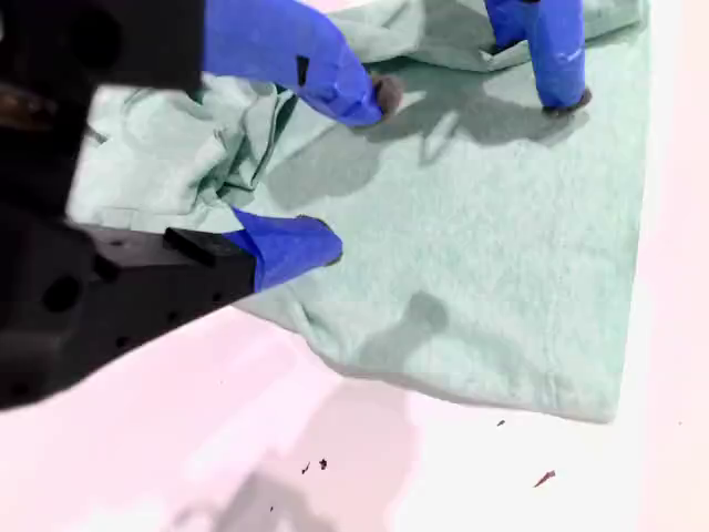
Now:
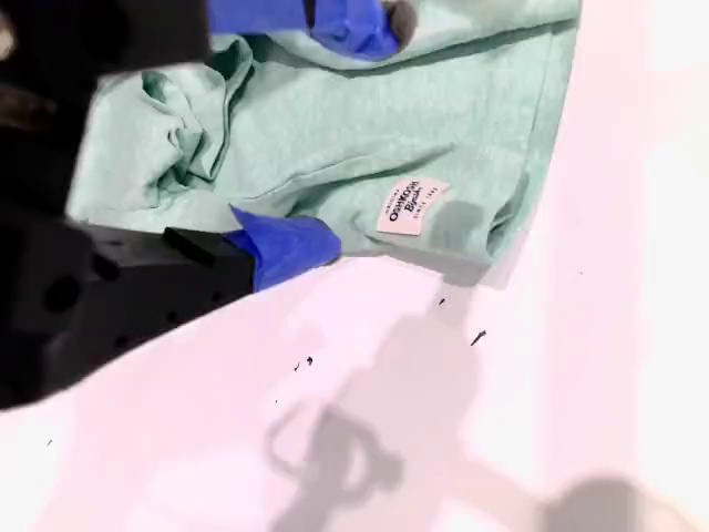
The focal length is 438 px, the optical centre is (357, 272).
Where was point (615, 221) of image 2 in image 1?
out of view
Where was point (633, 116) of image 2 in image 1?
out of view
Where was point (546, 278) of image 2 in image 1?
[657, 407]
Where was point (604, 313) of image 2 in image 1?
out of view
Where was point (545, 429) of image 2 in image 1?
out of view
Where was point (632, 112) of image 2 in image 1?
out of view
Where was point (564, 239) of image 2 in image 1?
[687, 366]
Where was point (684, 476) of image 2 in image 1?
out of view
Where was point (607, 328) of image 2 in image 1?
out of view
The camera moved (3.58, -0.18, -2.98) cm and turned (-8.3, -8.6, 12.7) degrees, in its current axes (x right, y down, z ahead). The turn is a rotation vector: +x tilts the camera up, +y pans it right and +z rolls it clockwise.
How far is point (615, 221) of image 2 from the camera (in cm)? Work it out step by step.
Same point in image 1: out of view, so can't triangulate
Depth by eye ≈ 11.0 cm
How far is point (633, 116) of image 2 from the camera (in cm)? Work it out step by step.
Same point in image 1: out of view, so can't triangulate
Depth by eye ≈ 10.8 cm
